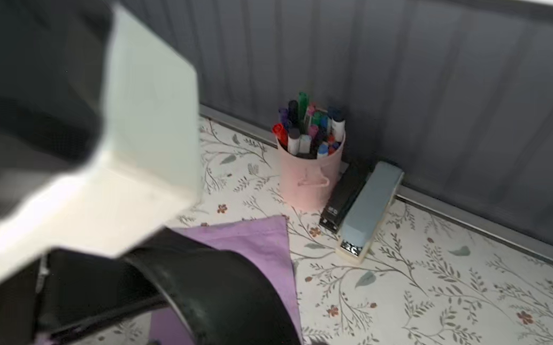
**does the spot at <233, 221> exceed 50 inches in distance from the camera
Answer in JSON.**
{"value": false}

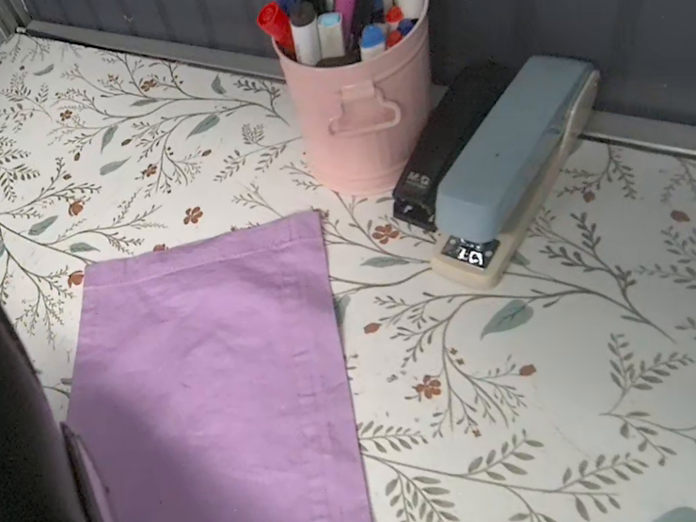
**does the spot at <648, 79> exceed 30 inches in distance from the camera
Answer in JSON.**
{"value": false}

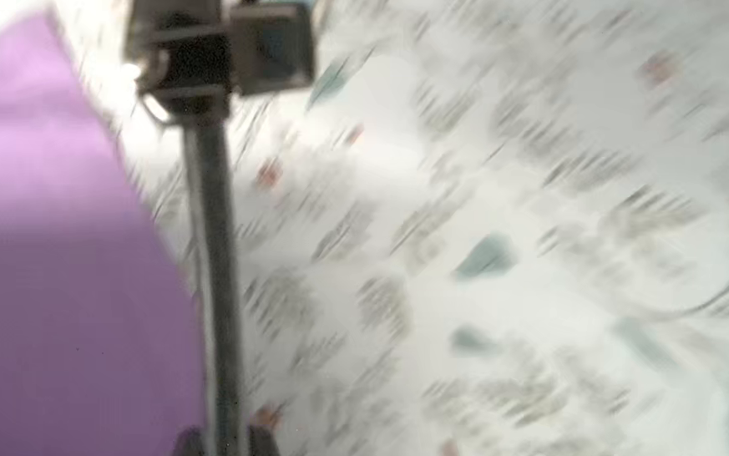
**does the spot at <605, 96> exceed 25 inches in distance from the camera
Answer in JSON.**
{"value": false}

